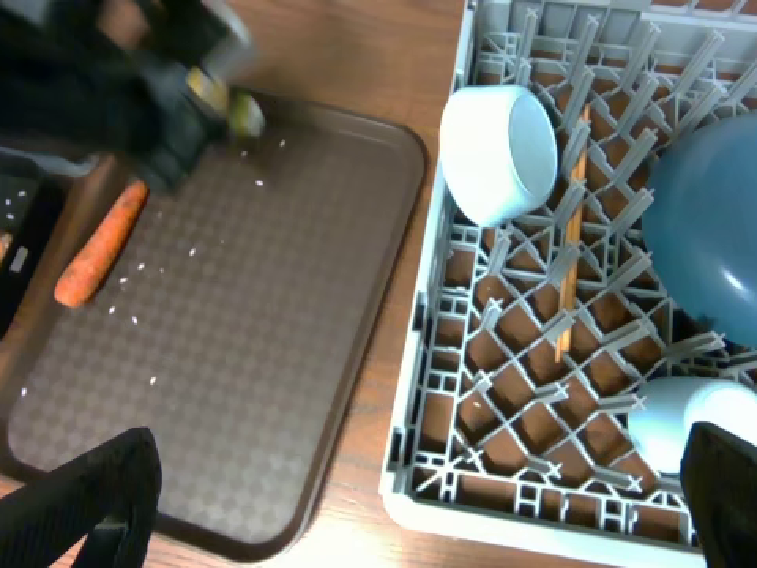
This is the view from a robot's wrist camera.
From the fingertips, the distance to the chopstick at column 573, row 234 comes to 38.2 cm.
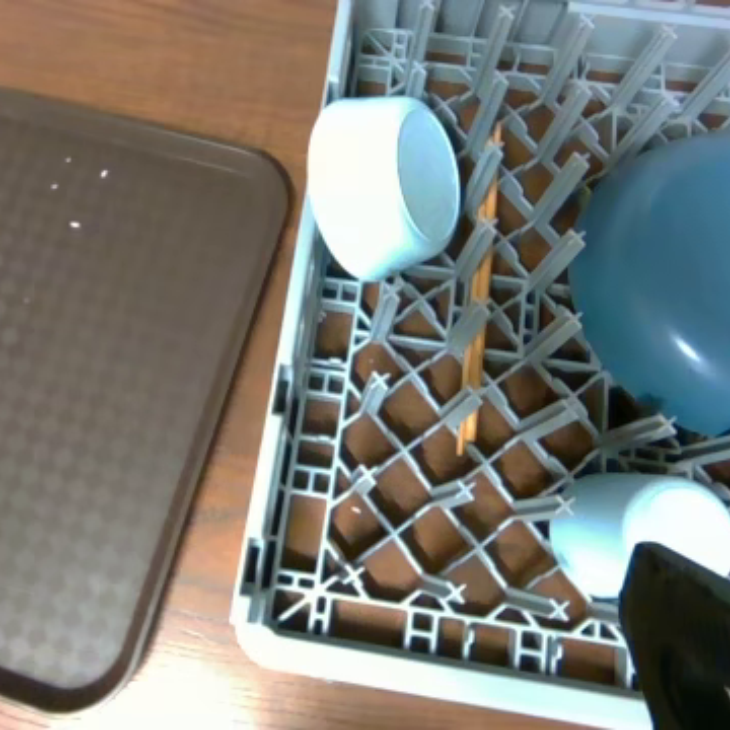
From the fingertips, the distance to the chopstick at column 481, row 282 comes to 39.1 cm.
